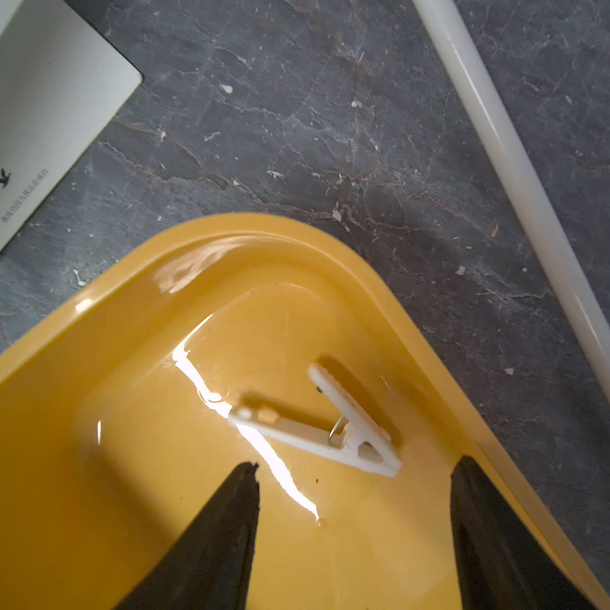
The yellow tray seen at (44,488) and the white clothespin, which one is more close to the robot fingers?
The white clothespin.
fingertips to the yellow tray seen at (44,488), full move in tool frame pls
4.6 inches to the left; 1.2 inches down; 0.8 inches forward.
